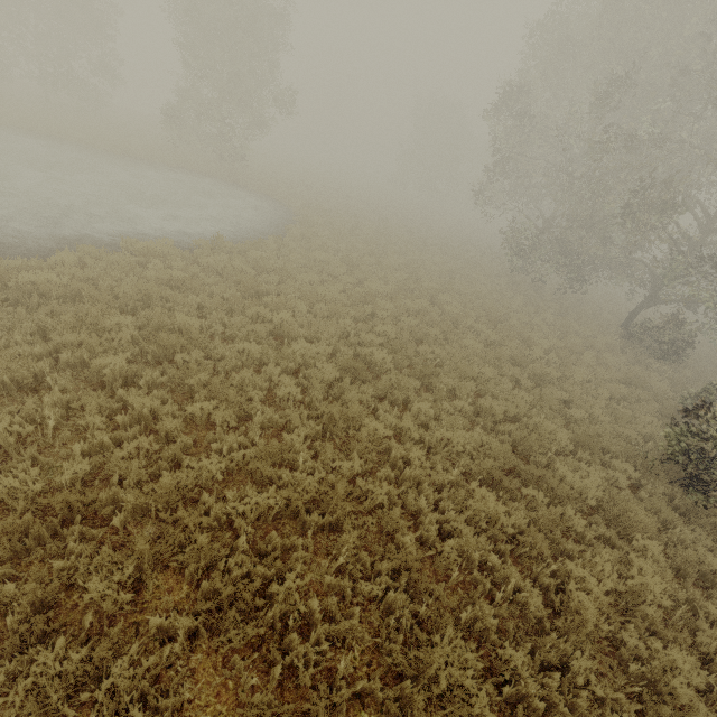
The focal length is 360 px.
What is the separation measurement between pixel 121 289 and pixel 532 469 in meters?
9.78

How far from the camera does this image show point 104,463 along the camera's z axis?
5.23 m

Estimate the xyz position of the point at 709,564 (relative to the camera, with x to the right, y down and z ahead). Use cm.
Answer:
(621, 364, 634)

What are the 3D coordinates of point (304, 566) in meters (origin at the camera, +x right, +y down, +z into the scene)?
(-0.70, 2.66, 4.59)

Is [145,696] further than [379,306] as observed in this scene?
No

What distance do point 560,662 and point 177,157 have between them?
101ft

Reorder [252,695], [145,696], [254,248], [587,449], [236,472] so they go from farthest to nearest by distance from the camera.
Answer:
[254,248] > [587,449] > [236,472] > [252,695] > [145,696]

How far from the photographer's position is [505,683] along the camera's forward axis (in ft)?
14.3

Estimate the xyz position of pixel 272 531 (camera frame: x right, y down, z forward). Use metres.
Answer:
(-1.14, 2.31, 4.79)

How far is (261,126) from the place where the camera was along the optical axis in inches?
1080

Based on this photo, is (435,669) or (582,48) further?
(582,48)

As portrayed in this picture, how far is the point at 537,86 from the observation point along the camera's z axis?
2050 centimetres

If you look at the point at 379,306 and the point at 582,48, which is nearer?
the point at 379,306

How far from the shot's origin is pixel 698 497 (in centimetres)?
778

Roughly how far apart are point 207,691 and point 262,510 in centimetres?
194

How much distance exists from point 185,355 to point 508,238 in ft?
71.6

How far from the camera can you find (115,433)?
5395 mm

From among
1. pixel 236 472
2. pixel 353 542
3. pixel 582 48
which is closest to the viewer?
pixel 353 542

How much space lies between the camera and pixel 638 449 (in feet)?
29.1

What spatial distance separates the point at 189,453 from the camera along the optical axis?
5773mm

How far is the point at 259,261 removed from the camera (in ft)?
42.8
